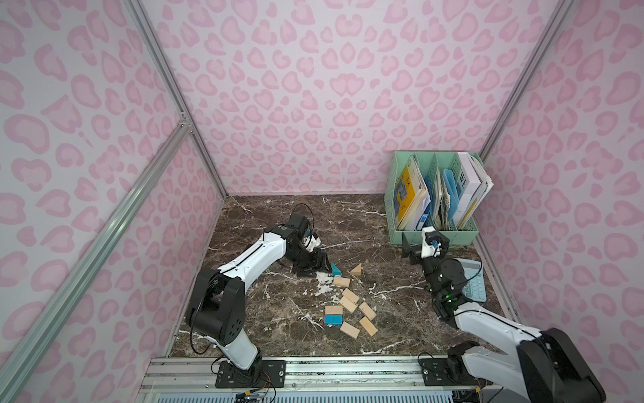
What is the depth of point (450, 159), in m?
1.021
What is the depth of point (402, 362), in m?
0.779
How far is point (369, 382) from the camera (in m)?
0.737
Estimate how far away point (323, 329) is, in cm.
83.5
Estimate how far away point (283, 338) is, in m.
0.818
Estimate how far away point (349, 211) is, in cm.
116.9
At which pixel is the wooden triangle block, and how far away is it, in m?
(356, 271), 0.955 m
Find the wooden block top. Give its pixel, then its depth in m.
(338, 281), 0.934 m
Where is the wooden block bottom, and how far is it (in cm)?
(349, 329), 82.7 cm
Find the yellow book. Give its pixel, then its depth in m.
(410, 187), 0.986 m
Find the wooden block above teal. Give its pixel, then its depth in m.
(329, 310), 0.865 m
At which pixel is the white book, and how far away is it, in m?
(480, 184), 0.898 m
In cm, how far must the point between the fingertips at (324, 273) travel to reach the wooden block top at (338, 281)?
11.2
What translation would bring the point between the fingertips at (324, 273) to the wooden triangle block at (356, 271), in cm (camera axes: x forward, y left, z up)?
10.6, -12.1, -2.0
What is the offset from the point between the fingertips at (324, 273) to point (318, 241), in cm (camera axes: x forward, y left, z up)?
1.0, 2.1, 10.7
